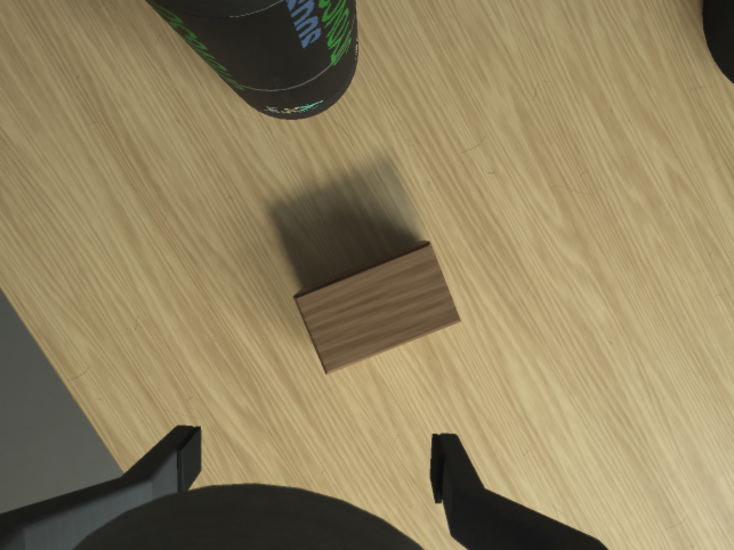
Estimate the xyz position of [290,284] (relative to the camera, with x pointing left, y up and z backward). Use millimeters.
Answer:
(40, -5, -269)

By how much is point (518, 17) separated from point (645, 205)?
0.12 meters

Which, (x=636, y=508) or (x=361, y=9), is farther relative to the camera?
(x=636, y=508)

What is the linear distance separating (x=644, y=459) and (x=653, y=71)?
0.674ft

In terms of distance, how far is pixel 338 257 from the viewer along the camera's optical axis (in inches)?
10.52

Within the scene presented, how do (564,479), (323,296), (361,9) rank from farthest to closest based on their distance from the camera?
(564,479) > (361,9) > (323,296)

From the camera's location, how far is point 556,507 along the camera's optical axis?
10.97 inches

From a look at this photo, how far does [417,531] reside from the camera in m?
0.28

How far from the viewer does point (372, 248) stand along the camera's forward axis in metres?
0.27

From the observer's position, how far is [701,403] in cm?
27.3

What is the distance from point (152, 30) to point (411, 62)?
0.421 feet

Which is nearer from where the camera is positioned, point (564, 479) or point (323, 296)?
point (323, 296)

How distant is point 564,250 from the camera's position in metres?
0.27

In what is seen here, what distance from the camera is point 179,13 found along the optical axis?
0.449ft

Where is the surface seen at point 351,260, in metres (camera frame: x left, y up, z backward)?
(0.008, 0.007, -0.267)

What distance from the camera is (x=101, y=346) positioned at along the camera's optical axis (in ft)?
0.89

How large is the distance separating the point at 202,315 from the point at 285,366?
2.00 inches

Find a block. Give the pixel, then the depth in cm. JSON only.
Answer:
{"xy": [377, 306], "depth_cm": 23.5}
